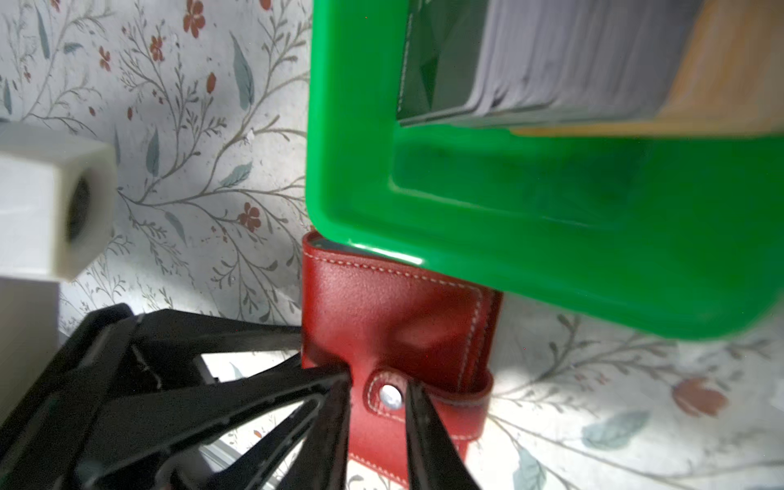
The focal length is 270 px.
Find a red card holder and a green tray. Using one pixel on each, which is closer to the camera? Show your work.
Red card holder: at (393, 319), depth ≈ 10.1 cm
Green tray: at (635, 232), depth ≈ 7.8 cm
Depths: 7.8 < 10.1
Closer: green tray
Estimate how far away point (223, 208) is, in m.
0.158
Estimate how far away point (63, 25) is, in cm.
19.0
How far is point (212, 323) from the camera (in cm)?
12.1
